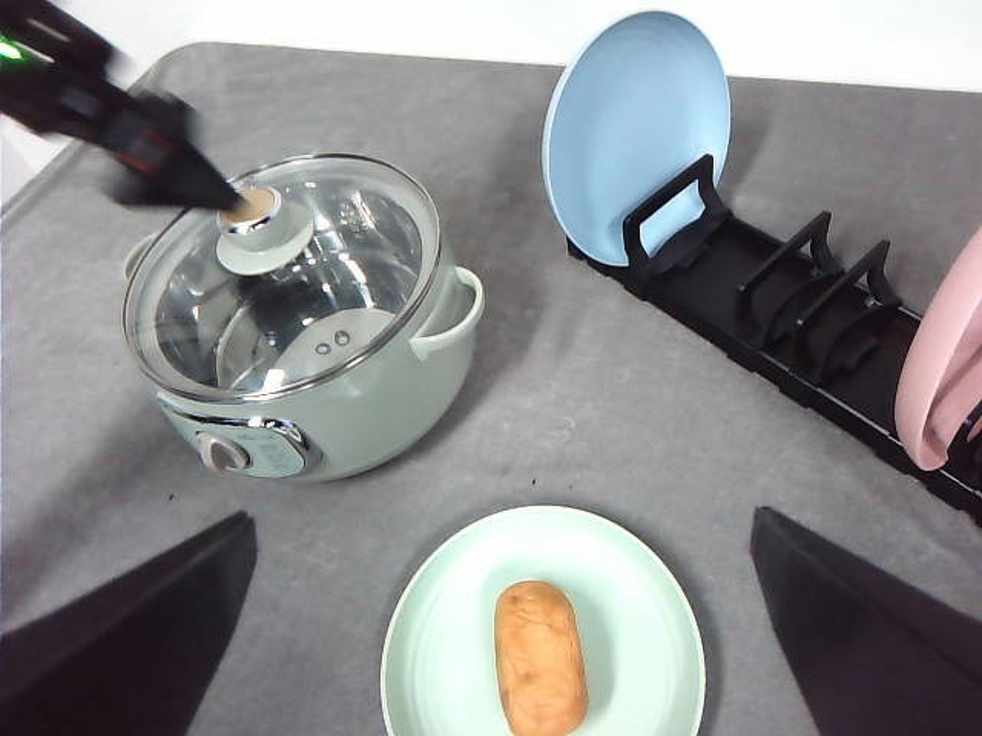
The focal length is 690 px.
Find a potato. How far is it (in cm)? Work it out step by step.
Pixel: (537, 637)
Opposite edges: (497, 664), (581, 653)
Size in pixels = sqrt((581 - 497)^2 + (664 - 653)^2) = 85 px
Real size: about 4.9 cm
Distance from the camera = focal length * real size / size in pixels = 690 * 4.9 / 85 = 39.8 cm
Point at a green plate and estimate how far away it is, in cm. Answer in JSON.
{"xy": [635, 621], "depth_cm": 44.7}
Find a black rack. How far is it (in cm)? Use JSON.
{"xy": [823, 328], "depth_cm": 53.2}
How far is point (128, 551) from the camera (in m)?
0.550
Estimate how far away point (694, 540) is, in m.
0.480
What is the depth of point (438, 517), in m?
0.522
